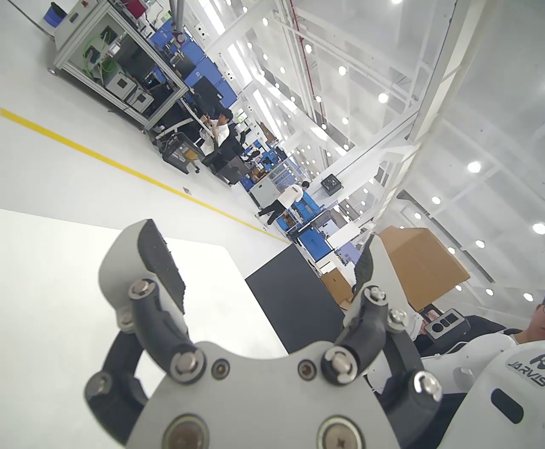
The dark floor mat at pixel (293, 294) lies at roughly 1.4 m from the camera.
Pixel (329, 180) lies at roughly 5.4 m from the camera.
Pixel (284, 117) lies at roughly 7.0 m from the camera.
Pixel (225, 225) lies at roughly 3.2 m from the camera.
Pixel (260, 326) lies at roughly 0.8 m from the camera.
Pixel (370, 168) lies at roughly 5.2 m from the camera.
In camera coordinates, pixel (106, 117) has a depth of 2.2 m.
